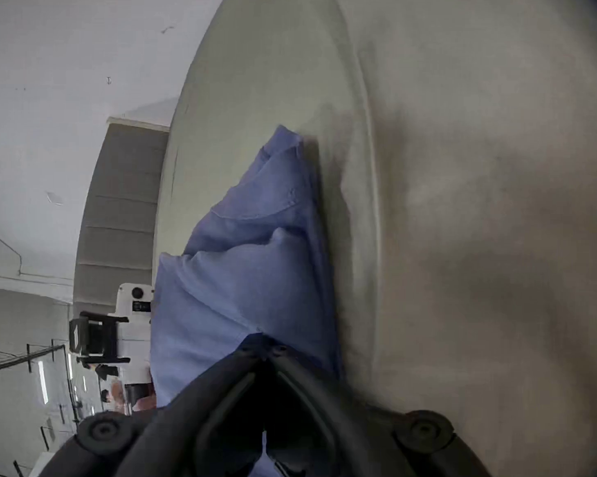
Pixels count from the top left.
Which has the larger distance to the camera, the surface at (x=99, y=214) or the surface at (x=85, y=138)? the surface at (x=85, y=138)
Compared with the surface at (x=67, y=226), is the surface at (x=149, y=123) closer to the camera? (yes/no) yes
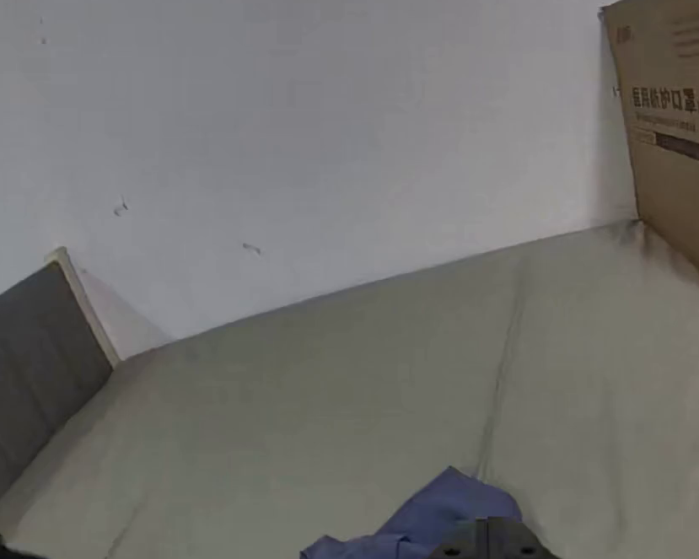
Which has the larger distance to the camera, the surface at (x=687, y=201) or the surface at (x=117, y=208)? the surface at (x=117, y=208)
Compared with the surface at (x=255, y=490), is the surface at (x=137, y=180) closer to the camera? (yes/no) no
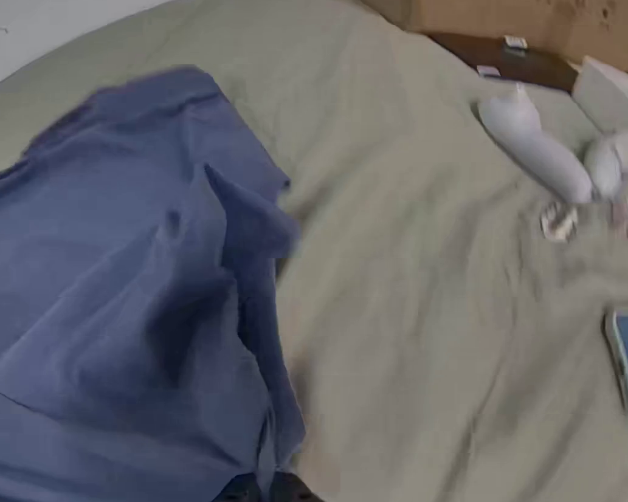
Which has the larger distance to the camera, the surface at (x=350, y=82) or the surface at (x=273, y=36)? the surface at (x=273, y=36)
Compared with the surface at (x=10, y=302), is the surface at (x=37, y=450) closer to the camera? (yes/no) yes
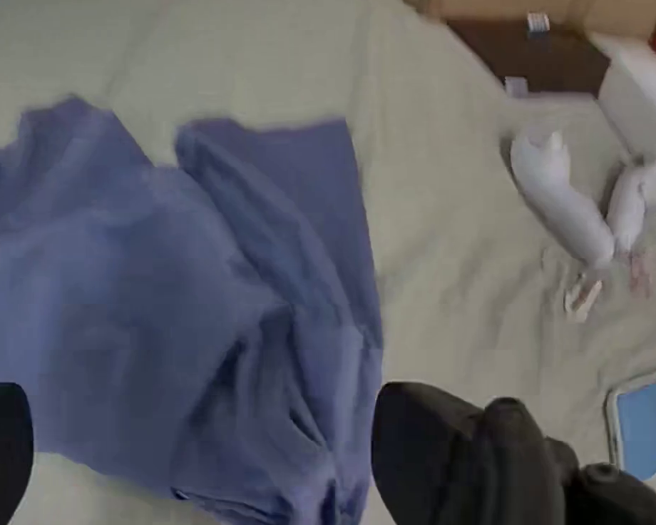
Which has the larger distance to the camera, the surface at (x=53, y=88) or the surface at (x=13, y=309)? the surface at (x=53, y=88)
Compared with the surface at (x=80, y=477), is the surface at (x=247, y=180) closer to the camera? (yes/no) no
